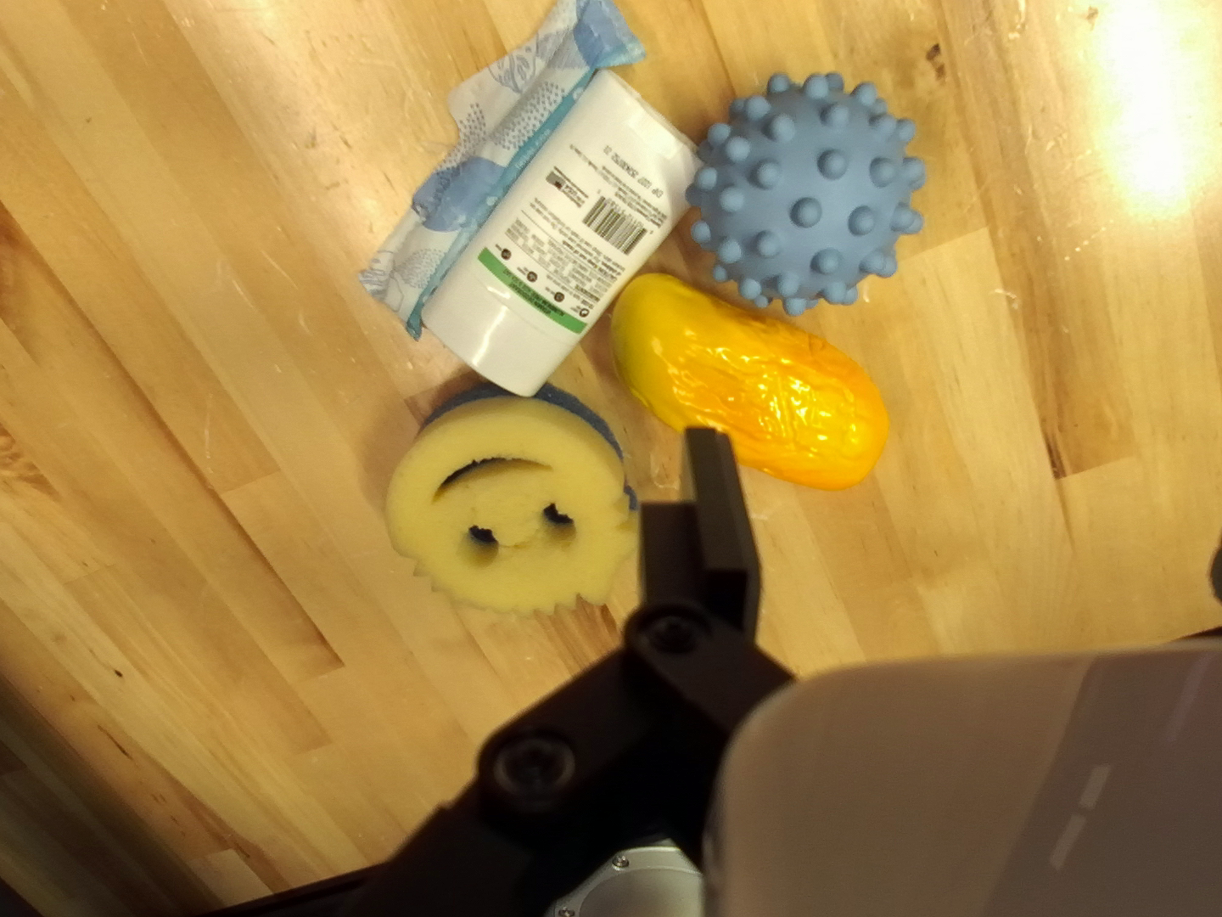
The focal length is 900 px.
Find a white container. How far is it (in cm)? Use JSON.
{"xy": [589, 211], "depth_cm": 32.0}
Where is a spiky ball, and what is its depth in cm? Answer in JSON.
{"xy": [809, 177], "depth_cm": 27.4}
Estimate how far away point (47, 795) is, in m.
0.53
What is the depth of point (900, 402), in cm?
38.3
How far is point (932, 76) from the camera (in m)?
0.32
